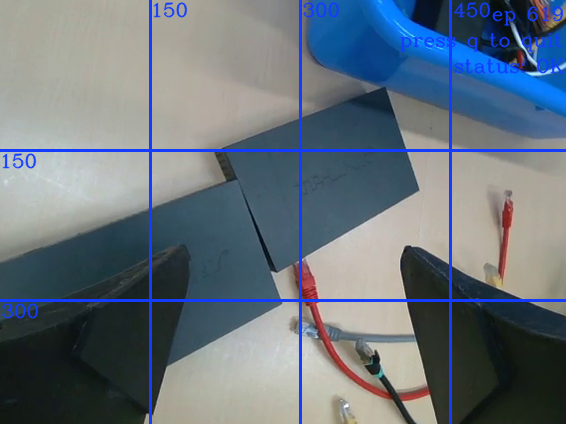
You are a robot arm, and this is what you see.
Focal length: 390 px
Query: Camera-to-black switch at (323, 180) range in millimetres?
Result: 309
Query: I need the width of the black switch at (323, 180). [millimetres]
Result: 97
